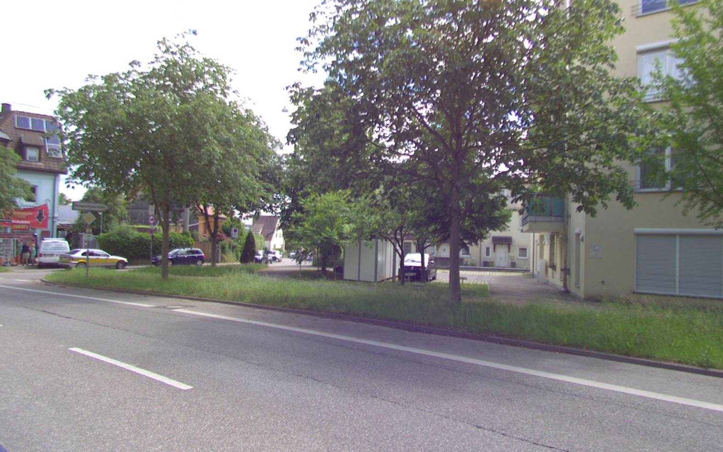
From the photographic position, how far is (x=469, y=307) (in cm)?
993

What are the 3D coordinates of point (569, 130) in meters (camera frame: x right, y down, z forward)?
(4.07, -1.80, 8.96)

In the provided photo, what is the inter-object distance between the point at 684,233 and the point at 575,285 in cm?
403

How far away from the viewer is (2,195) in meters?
28.5

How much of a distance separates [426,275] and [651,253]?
379 inches

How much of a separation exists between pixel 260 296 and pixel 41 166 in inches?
1345

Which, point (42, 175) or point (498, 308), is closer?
point (498, 308)

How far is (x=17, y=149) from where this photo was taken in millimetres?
36901

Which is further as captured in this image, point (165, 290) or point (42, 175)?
point (42, 175)

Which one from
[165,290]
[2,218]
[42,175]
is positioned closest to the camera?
[165,290]

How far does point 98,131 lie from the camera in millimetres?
15156

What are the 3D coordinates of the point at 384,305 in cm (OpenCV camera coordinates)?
(54, 180, 1070)

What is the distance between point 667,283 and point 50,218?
41.8 meters

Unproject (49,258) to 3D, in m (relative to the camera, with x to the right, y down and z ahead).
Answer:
(-21.45, 2.16, 31.42)

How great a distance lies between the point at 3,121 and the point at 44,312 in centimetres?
3822

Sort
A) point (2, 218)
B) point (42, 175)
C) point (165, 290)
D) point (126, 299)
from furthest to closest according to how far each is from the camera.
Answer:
1. point (42, 175)
2. point (2, 218)
3. point (165, 290)
4. point (126, 299)

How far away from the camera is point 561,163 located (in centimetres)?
975

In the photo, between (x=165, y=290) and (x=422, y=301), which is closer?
(x=422, y=301)

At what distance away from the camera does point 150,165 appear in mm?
17643

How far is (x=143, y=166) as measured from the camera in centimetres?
1684

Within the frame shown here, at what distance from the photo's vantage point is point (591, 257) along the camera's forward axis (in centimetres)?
1584

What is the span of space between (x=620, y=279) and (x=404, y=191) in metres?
8.03

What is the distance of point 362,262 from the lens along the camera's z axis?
71.1 ft
